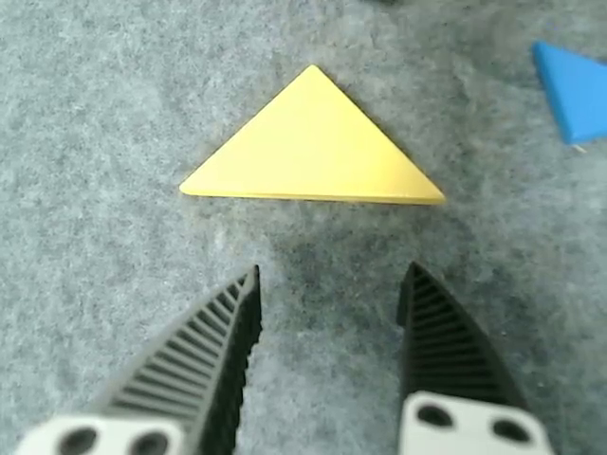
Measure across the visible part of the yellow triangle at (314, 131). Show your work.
Actual size ≈ 4.4 cm
Edge pixels: (312, 199), (317, 66)
Apparent size = √((317 − 312)² + (199 − 66)²) = 133 px
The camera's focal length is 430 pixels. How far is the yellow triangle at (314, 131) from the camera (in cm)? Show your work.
Distance = focal length × actual size / apparent size = 430 × 4.4 / 133 = 14.2 cm
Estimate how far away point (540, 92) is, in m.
0.13
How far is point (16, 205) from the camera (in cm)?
17.2
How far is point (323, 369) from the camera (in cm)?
13.2
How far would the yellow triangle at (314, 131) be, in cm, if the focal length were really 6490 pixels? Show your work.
Distance = focal length × actual size / apparent size = 6490 × 4.4 / 133 = 214.7 cm
